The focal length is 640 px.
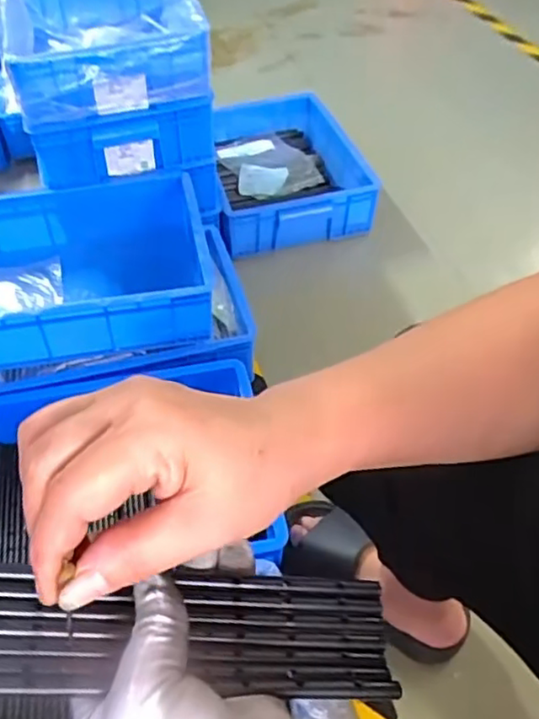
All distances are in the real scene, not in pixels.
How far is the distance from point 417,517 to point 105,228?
2.613 feet

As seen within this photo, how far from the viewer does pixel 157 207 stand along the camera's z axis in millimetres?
1085

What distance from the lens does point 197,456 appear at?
233 millimetres

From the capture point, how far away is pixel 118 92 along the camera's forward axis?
100.7cm

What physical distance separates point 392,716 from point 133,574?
599 mm

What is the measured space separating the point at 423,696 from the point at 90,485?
2.131ft

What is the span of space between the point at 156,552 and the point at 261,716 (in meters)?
0.075

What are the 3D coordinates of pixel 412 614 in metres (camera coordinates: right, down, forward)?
(0.153, 0.277, 0.694)

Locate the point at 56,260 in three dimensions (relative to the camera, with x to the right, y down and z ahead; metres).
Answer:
(-0.367, -0.169, 1.080)

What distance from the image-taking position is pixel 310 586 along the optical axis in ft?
0.972

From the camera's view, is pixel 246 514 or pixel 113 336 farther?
pixel 113 336

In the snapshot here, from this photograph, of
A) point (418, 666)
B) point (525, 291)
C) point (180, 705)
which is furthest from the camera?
point (418, 666)

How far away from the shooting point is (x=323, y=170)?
56.72 inches

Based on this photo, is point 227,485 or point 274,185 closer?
point 227,485

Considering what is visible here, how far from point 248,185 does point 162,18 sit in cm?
34.4

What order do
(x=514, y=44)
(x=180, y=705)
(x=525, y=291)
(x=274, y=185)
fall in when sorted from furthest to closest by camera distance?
(x=514, y=44)
(x=274, y=185)
(x=525, y=291)
(x=180, y=705)

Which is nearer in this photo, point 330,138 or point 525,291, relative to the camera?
point 525,291

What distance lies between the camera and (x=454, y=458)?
35.7 centimetres

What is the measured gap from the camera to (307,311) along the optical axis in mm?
1244

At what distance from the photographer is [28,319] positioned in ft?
2.822

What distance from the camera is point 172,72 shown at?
3.324ft

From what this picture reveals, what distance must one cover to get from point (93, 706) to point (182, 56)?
3.176 feet

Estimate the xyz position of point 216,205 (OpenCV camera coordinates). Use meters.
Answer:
(-0.100, -0.280, 1.188)
